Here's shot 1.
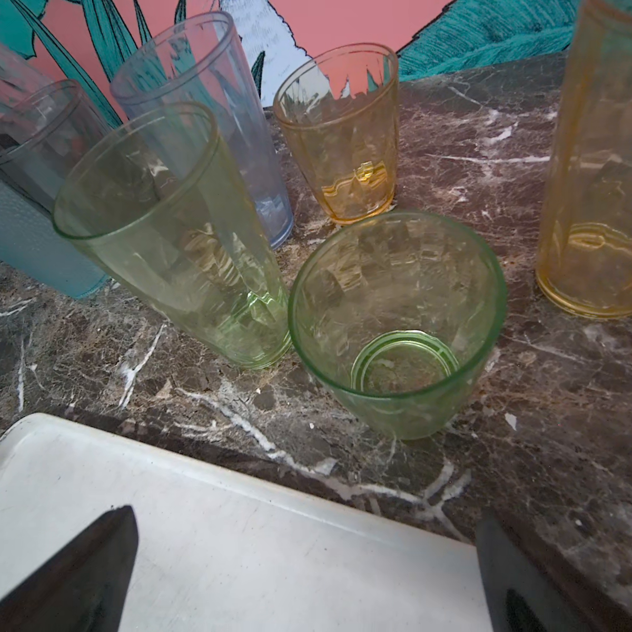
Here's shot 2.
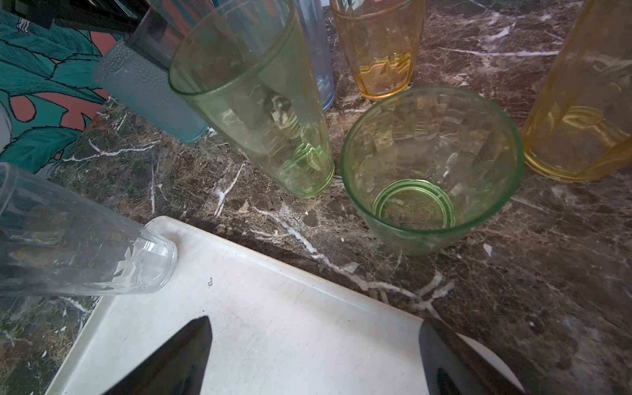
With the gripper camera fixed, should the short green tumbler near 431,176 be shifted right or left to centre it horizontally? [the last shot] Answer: left
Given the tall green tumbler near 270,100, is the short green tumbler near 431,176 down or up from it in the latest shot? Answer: down
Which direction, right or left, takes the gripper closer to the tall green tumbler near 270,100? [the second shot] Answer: left
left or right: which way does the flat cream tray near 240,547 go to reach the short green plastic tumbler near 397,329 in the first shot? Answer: right
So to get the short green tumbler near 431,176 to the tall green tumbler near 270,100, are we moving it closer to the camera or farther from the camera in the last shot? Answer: closer
